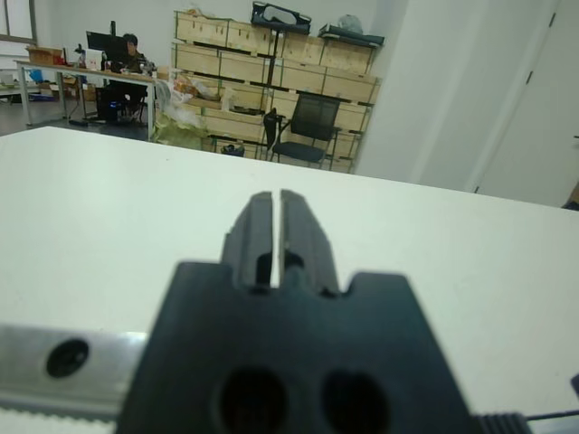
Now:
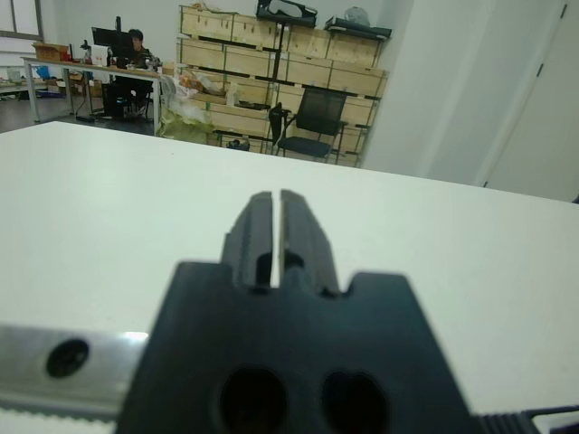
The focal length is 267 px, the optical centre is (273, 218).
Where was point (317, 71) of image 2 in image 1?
[311, 78]
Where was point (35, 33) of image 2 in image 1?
[29, 36]
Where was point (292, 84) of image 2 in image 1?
[287, 90]
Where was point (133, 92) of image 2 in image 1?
[127, 96]
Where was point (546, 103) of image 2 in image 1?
[536, 110]
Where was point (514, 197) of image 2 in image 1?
[505, 203]
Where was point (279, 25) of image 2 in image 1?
[273, 32]
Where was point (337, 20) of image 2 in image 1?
[331, 27]
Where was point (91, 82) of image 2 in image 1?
[85, 86]
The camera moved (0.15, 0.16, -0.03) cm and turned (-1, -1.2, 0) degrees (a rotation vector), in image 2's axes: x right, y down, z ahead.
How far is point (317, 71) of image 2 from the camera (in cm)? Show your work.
Same point in image 1: (311, 78)
Lens distortion: small
With the camera's turn undone = (311, 78) rotated by (1, 1.2, 0) degrees = (317, 72)
Shift in y = 72 - 71 = 1 px, too small to triangulate
Depth: about 272.4 cm
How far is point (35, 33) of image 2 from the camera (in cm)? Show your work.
Same point in image 1: (29, 36)
Lens distortion: too large to triangulate
Depth: about 333.0 cm
